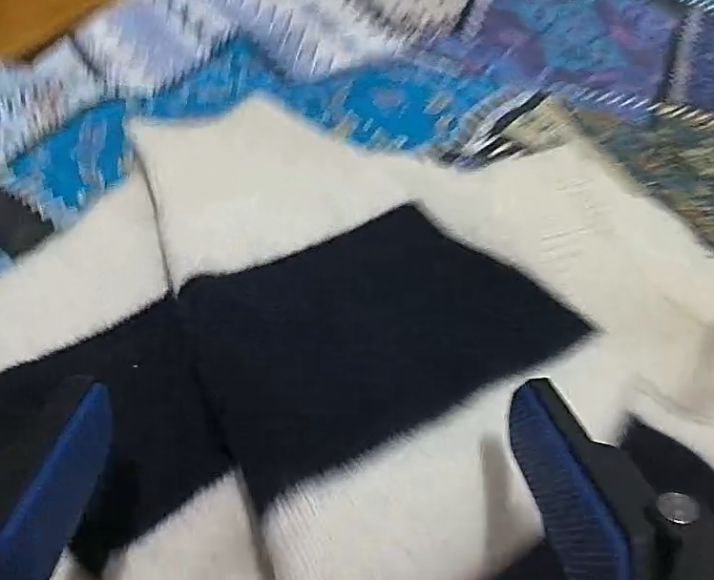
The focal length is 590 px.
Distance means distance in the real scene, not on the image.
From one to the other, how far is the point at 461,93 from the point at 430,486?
0.242 metres

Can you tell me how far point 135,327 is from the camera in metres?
0.198

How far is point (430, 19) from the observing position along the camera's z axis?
1.627 ft

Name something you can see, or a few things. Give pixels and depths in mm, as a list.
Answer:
- sweater (375, 331): 190 mm

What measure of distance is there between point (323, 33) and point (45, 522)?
46.0 centimetres

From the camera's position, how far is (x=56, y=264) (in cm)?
21.0

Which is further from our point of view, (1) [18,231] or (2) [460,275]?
(1) [18,231]

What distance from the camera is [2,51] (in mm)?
427

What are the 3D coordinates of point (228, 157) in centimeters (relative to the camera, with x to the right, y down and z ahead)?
(-5.4, -5.5, 24.0)

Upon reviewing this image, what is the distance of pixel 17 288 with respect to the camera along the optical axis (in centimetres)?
19.9

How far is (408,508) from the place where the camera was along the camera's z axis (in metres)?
0.154

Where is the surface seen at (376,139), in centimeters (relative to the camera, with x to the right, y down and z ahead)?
(1.0, -7.6, 29.4)

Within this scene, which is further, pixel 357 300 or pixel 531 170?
pixel 531 170

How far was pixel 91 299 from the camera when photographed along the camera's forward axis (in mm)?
202

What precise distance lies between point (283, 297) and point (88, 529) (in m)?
0.098

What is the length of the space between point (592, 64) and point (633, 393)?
0.349 m

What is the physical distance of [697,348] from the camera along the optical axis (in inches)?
7.94

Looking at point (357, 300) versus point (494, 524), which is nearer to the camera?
point (494, 524)
